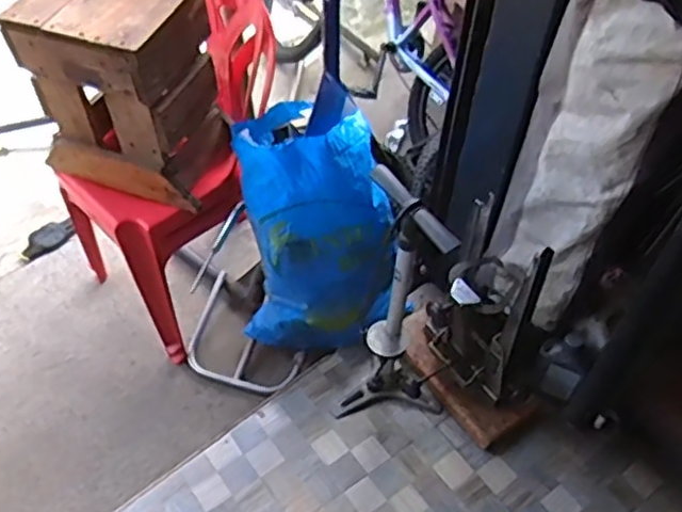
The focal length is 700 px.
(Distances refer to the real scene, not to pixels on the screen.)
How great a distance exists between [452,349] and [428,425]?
18.1cm

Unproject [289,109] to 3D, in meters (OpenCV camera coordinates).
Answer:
(-0.114, -0.324, 1.547)

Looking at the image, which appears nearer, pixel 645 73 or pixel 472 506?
pixel 645 73

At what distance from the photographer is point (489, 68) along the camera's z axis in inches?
52.81

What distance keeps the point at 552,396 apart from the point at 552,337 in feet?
0.562

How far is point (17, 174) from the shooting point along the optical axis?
2224mm

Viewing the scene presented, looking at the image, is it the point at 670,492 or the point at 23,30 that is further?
the point at 670,492

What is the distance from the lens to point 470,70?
1408 millimetres

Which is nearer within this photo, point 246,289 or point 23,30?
point 23,30

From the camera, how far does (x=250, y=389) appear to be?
1.753 metres

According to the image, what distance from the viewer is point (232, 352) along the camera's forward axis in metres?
1.825

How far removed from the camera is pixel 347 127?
1.486 meters

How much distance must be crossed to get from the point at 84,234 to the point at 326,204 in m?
0.758

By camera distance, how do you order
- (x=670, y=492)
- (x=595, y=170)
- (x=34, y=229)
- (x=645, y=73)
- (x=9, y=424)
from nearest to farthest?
1. (x=645, y=73)
2. (x=595, y=170)
3. (x=670, y=492)
4. (x=9, y=424)
5. (x=34, y=229)

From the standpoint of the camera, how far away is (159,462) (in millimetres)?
1666

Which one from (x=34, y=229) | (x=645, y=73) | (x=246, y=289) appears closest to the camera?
(x=645, y=73)

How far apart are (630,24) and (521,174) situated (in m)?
0.415

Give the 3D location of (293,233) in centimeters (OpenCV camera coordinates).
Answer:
(-10.0, -4.8, 147.3)

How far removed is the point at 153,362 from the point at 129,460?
0.895ft

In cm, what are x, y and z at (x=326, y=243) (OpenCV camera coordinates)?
(-3.1, -2.6, 151.0)

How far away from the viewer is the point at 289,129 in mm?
1460

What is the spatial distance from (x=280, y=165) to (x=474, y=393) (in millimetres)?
674

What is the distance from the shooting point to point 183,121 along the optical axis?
1456 millimetres
